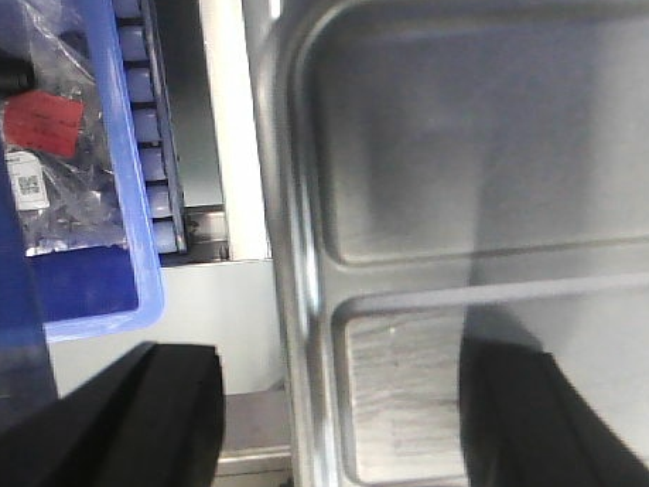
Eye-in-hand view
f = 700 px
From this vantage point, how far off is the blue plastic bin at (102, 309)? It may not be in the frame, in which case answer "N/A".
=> 57.1 cm.
